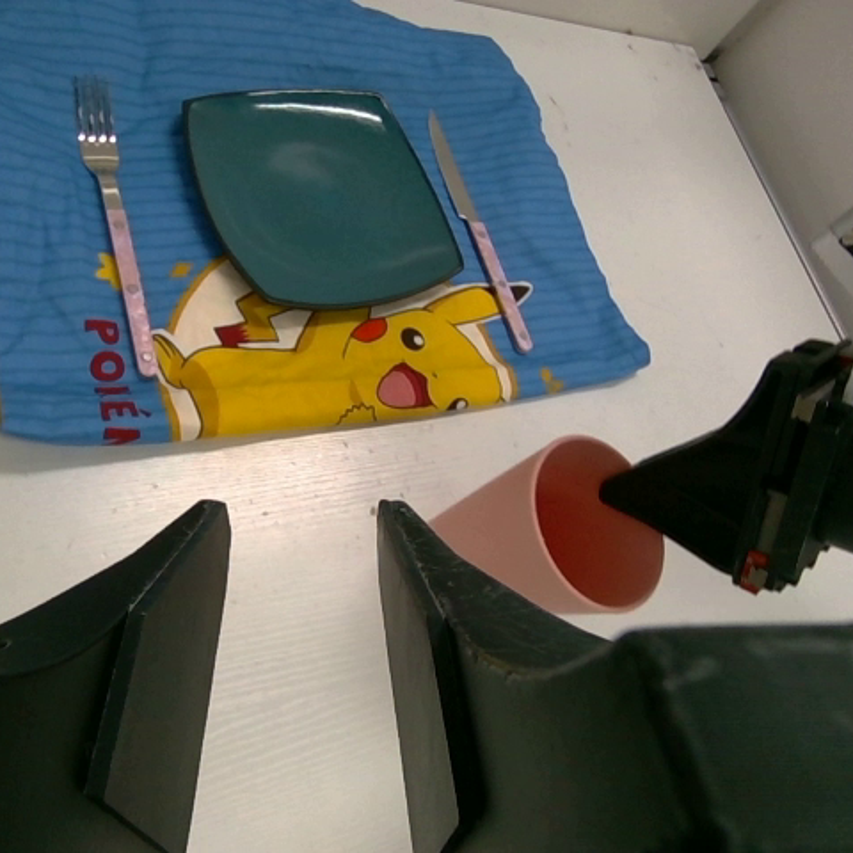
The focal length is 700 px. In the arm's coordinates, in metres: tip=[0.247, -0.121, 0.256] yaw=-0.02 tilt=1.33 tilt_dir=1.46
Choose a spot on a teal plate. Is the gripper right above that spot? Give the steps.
Teal plate: pixel (318, 196)
Going straight down, the gripper lands at: (154, 655)
Offset right in the picture ~ 0.082 m
Offset up in the picture ~ 0.315 m
Picture right, in the arm's axes = (cos(yaw), sin(yaw)) = (cos(-0.02), sin(-0.02)) = (1.000, -0.020)
Picture up, in the arm's axes = (-sin(yaw), cos(yaw)) = (0.020, 1.000)
Move = offset right * picture right + offset up * picture up = 0.082 * (1.000, -0.020) + 0.315 * (0.020, 1.000) = (0.088, 0.313) m
Goal = tip + move = (0.247, -0.121) + (0.088, 0.313) = (0.335, 0.192) m
Distance to move = sqrt(0.088**2 + 0.313**2) = 0.325 m
Lined up (within 0.02 m)? 0.325 >= 0.02, so no
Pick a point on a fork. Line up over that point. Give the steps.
Fork: pixel (91, 89)
Going straight down, the gripper lands at: (154, 655)
Offset right in the picture ~ -0.079 m
Offset up in the picture ~ 0.350 m
Picture right, in the arm's axes = (cos(yaw), sin(yaw)) = (cos(-0.02), sin(-0.02)) = (1.000, -0.020)
Picture up, in the arm's axes = (-sin(yaw), cos(yaw)) = (0.020, 1.000)
Move = offset right * picture right + offset up * picture up = -0.079 * (1.000, -0.020) + 0.350 * (0.020, 1.000) = (-0.072, 0.352) m
Goal = tip + move = (0.247, -0.121) + (-0.072, 0.352) = (0.175, 0.231) m
Distance to move = sqrt((-0.072)**2 + 0.352**2) = 0.359 m
Lined up before moving (within 0.02 m)? 0.359 >= 0.02, so no
